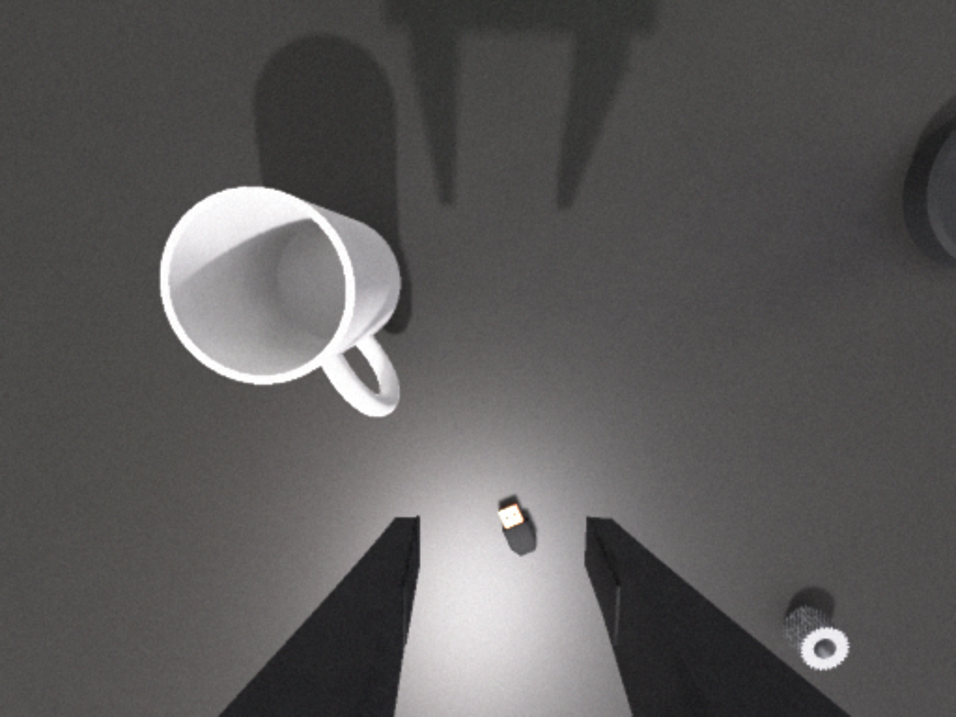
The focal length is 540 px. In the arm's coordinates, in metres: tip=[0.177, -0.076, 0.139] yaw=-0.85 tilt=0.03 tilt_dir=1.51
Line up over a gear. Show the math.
Gear: pixel (815, 628)
Spot straight below the gripper: (494, 410)
Offset right in the picture ≈ 0.196 m
Offset up in the picture ≈ -0.128 m
Picture right, in the arm's axes = (cos(yaw), sin(yaw)) = (cos(-0.85), sin(-0.85)) = (0.660, -0.751)
Picture up, in the arm's axes = (-sin(yaw), cos(yaw)) = (0.751, 0.660)
Move = offset right · picture right + offset up · picture up = 0.196 · (0.660, -0.751) + (-0.128) · (0.751, 0.660) = (0.033, -0.232) m
Goal = tip + move = (0.177, -0.076) + (0.033, -0.232) = (0.210, -0.308) m
Distance to move = √(0.033² + (-0.232)²) = 0.234 m
Lined up before moving (within 0.02 m)? 0.234 ≥ 0.02, so no
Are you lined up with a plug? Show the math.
Plug: pixel (518, 531)
Spot straight below the gripper: (494, 410)
Offset right in the picture ≈ 0.016 m
Offset up in the picture ≈ -0.074 m
Picture right, in the arm's axes = (cos(yaw), sin(yaw)) = (cos(-0.85), sin(-0.85)) = (0.660, -0.751)
Picture up, in the arm's axes = (-sin(yaw), cos(yaw)) = (0.751, 0.660)
Move = offset right · picture right + offset up · picture up = 0.016 · (0.660, -0.751) + (-0.074) · (0.751, 0.660) = (-0.045, -0.061) m
Goal = tip + move = (0.177, -0.076) + (-0.045, -0.061) = (0.132, -0.137) m
Distance to move = √((-0.045)² + (-0.061)²) = 0.076 m
Lined up (within 0.02 m)? 0.076 ≥ 0.02, so no
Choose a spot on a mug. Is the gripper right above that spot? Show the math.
Mug: pixel (281, 292)
Spot straight below the gripper: (494, 410)
Offset right in the picture ≈ -0.124 m
Offset up in the picture ≈ 0.071 m
Picture right, in the arm's axes = (cos(yaw), sin(yaw)) = (cos(-0.85), sin(-0.85)) = (0.660, -0.751)
Picture up, in the arm's axes = (-sin(yaw), cos(yaw)) = (0.751, 0.660)
Move = offset right · picture right + offset up · picture up = -0.124 · (0.660, -0.751) + 0.071 · (0.751, 0.660) = (-0.029, 0.140) m
Goal = tip + move = (0.177, -0.076) + (-0.029, 0.140) = (0.148, 0.064) m
Distance to move = √((-0.029)² + 0.140²) = 0.143 m
Lined up (within 0.02 m)? 0.143 ≥ 0.02, so no
